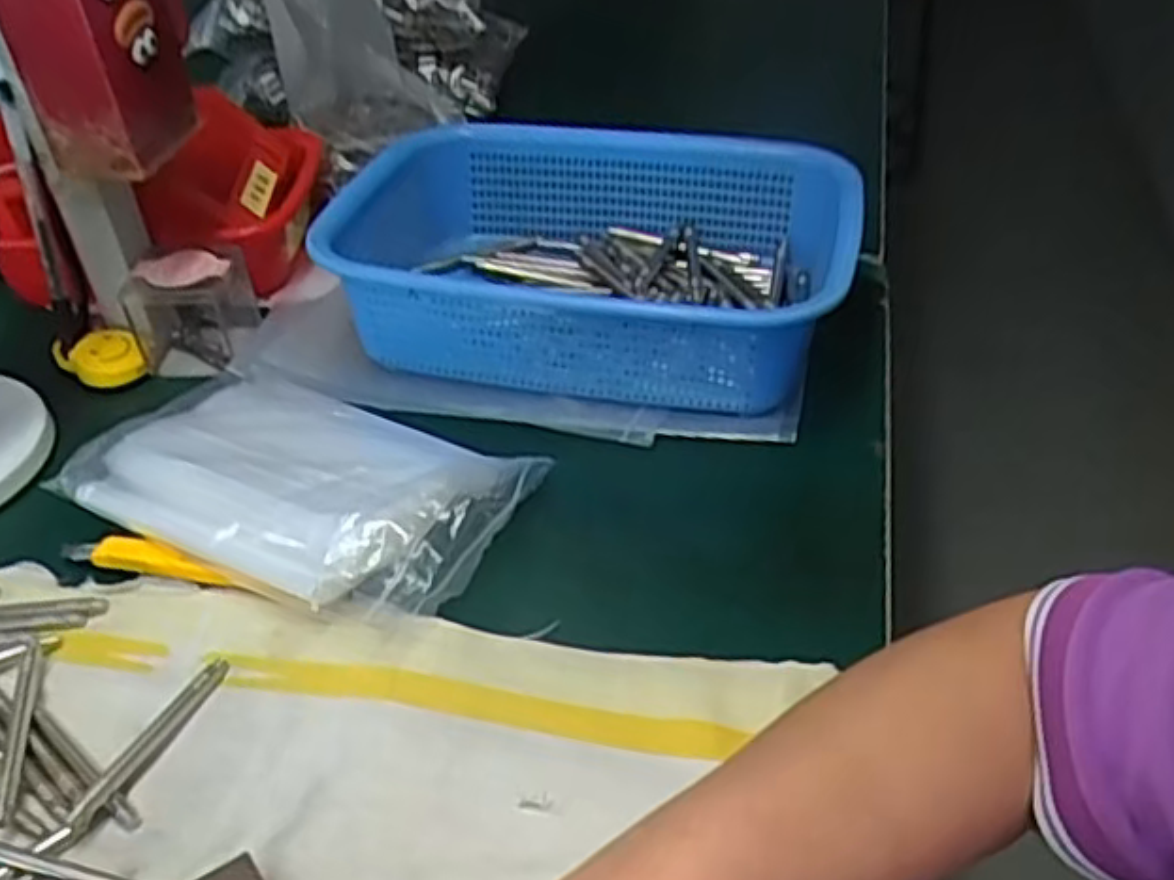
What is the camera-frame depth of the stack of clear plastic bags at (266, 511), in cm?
51.5
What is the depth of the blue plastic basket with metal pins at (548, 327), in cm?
60.2
